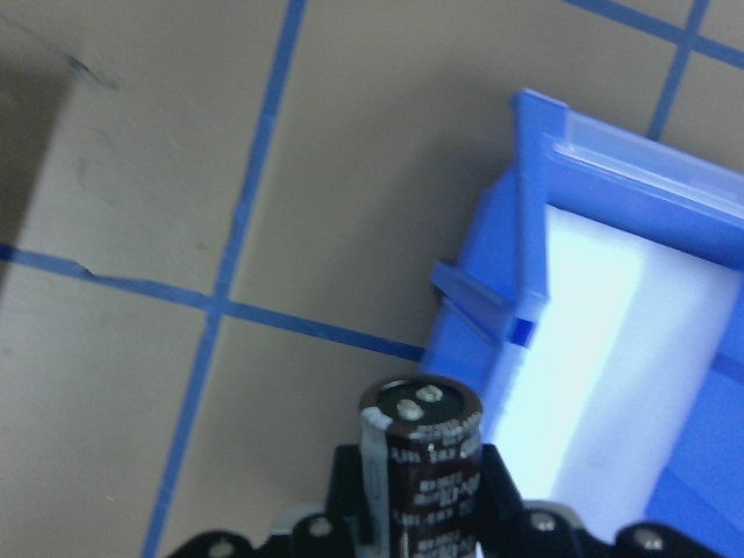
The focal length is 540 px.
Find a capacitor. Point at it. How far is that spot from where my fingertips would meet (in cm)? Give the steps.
Where the fingertips would meet: at (415, 477), depth ≈ 16.0 cm
Capacitor: at (420, 446), depth ≈ 12.4 cm
Forward = object depth - fingertip depth = 12.4 - 16.0 = -3.6 cm
Right of the fingertips ≈ -0.1 cm
Down from the fingertips ≈ -2.0 cm
Distance = sqrt(forward^2 + right^2 + down^2) = sqrt((-3.6)^2 + (-0.1)^2 + (-2.0)^2) = 4.1 cm
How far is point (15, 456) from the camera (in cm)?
33.1
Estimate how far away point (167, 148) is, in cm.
30.9
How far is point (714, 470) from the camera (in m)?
0.355
